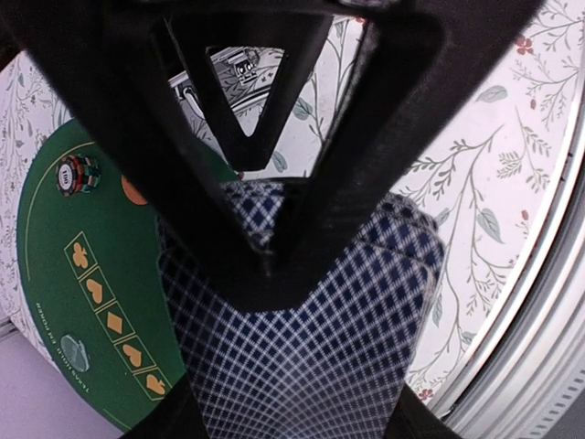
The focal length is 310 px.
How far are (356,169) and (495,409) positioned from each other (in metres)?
0.331

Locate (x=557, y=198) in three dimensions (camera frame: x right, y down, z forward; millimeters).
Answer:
(218, -14, 190)

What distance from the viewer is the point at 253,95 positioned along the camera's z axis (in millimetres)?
235

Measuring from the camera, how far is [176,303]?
2.18 inches

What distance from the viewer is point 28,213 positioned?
341 mm

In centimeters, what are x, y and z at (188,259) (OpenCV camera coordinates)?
(-1.8, 0.8, 5.4)

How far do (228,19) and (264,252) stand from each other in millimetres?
96

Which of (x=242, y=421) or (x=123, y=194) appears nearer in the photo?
(x=242, y=421)

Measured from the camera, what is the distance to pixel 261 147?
0.130 meters

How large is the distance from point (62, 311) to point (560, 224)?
589 millimetres

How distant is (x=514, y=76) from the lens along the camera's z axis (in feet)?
0.595

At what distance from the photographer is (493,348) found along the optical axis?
23.3 centimetres

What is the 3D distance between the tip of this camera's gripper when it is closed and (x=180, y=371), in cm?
27.1

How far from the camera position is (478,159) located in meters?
0.201

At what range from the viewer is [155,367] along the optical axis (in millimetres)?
312

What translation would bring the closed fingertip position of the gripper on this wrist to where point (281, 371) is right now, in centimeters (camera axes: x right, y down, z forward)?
(-0.2, -1.9, -3.3)

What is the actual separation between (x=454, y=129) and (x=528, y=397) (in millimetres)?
272

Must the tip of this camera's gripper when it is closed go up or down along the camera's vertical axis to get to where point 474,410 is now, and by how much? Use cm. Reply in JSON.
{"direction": "down", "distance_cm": 14.0}

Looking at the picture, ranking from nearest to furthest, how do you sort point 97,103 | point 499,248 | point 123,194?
point 97,103 < point 499,248 < point 123,194

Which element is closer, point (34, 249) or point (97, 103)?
point (97, 103)

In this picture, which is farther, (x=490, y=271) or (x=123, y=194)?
(x=123, y=194)

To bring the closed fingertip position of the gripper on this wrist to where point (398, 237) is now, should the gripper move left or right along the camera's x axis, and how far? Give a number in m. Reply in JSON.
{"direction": "right", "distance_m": 0.019}

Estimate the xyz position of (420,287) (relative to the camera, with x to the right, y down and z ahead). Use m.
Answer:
(0.023, 0.013, 0.052)

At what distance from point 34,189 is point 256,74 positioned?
349mm

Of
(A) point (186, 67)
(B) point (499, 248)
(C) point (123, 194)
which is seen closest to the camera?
(A) point (186, 67)

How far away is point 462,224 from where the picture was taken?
0.694 ft

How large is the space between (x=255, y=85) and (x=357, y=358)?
8.82 inches
